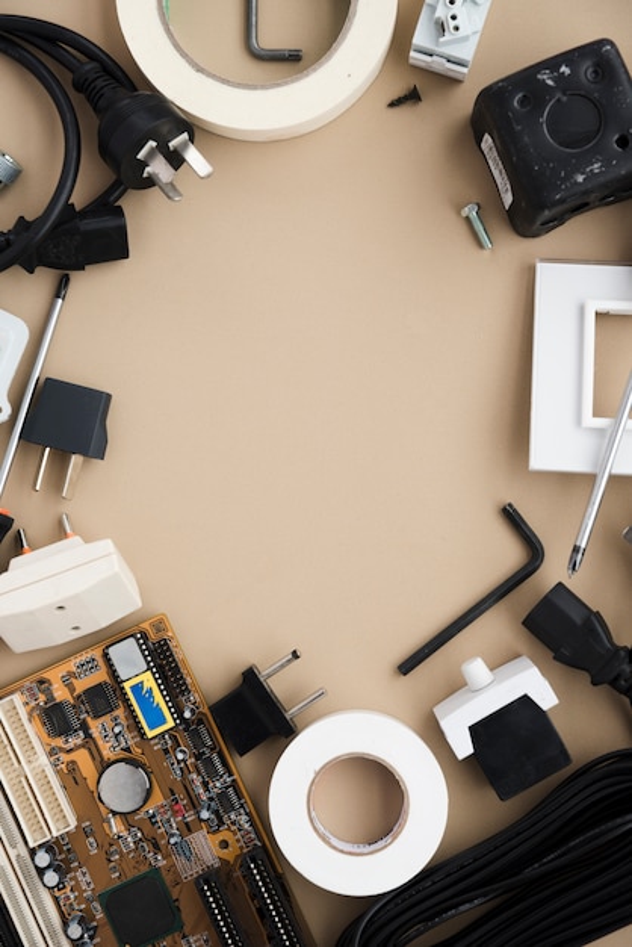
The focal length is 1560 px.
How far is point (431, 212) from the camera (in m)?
0.58
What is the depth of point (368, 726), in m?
0.55
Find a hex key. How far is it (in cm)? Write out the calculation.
Position in the image: (487, 598)
Edge pixels: (407, 673), (535, 536)
Apparent span = sqrt((535 - 407)^2 + (673 - 536)^2) = 187 px
Physical span: about 7.0 cm
Depth = focal length * physical span / apparent span = 1560 * 7.0 / 187 = 58.4 cm
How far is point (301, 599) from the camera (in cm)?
58.4
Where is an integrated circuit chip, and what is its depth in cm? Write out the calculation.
Position in the image: (141, 909)
Edge pixels: (99, 899), (180, 920)
Apparent span = sqrt((180 - 99)^2 + (920 - 899)^2) = 84 px
Physical span: about 3.0 cm
Depth = focal length * physical span / apparent span = 1560 * 3.0 / 84 = 55.7 cm
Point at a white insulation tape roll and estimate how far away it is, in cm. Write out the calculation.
Position in the image: (348, 855)
Edge pixels: (350, 711), (366, 894)
Apparent span = sqrt((366 - 350)^2 + (894 - 711)^2) = 184 px
Physical span: about 6.5 cm
Depth = focal length * physical span / apparent span = 1560 * 6.5 / 184 = 55.1 cm
